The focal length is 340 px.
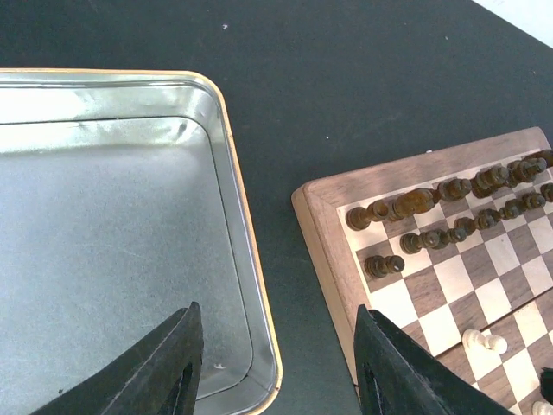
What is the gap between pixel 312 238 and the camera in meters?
0.238

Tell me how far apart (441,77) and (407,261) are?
0.711 feet

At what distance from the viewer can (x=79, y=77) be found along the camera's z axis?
17.0 centimetres

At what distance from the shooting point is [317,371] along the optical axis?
0.754ft

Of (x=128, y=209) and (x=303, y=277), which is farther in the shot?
(x=303, y=277)

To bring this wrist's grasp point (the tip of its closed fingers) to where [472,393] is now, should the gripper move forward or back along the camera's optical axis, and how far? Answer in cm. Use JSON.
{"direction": "back", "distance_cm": 4.3}

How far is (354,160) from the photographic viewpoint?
0.284 m

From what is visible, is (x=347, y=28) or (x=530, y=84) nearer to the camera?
(x=347, y=28)

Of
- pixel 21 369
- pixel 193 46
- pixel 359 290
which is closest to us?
pixel 21 369

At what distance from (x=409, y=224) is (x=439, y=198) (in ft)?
0.092

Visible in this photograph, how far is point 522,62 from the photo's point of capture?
0.409 m

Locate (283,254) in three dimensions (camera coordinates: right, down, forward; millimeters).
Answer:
(4, 32, 242)

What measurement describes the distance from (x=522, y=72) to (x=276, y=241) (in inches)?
15.20

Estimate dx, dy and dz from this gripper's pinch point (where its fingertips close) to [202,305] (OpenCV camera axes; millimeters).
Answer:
(-48, 27, 117)

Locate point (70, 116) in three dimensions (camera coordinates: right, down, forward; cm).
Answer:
(-12.4, -5.6, 20.1)

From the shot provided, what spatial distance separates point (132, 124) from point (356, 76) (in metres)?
0.199

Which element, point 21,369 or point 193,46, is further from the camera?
point 193,46

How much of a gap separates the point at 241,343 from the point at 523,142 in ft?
1.073

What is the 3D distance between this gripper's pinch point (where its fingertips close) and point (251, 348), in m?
0.134

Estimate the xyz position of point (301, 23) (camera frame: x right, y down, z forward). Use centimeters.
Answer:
(2.1, -16.6, 30.1)

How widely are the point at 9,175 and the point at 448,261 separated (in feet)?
0.985

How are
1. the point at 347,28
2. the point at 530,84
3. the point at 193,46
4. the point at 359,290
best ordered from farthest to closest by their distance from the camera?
the point at 530,84, the point at 347,28, the point at 193,46, the point at 359,290

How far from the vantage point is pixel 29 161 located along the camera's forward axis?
198 millimetres

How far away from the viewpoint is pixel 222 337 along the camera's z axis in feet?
0.696

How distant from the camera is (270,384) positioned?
16.8 centimetres

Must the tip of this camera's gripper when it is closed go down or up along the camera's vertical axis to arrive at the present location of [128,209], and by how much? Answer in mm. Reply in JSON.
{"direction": "up", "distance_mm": 33}

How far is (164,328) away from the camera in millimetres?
76
